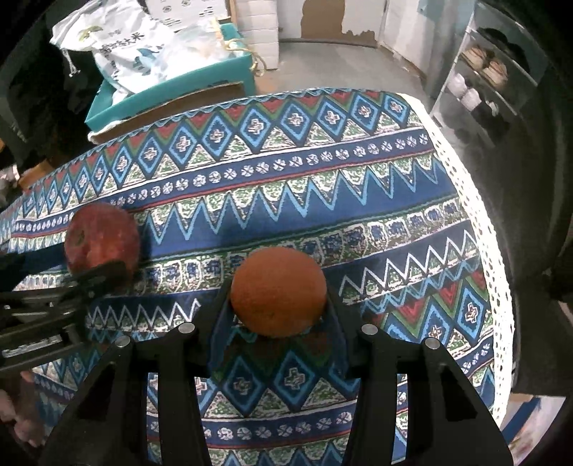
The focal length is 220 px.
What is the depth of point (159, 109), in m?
0.326
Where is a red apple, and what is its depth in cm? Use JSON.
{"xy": [102, 232], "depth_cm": 11.6}
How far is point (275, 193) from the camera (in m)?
0.176
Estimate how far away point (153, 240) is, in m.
0.168
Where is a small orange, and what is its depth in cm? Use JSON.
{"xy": [279, 287], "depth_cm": 8.6}
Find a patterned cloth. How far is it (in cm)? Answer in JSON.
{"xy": [337, 175], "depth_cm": 17.6}
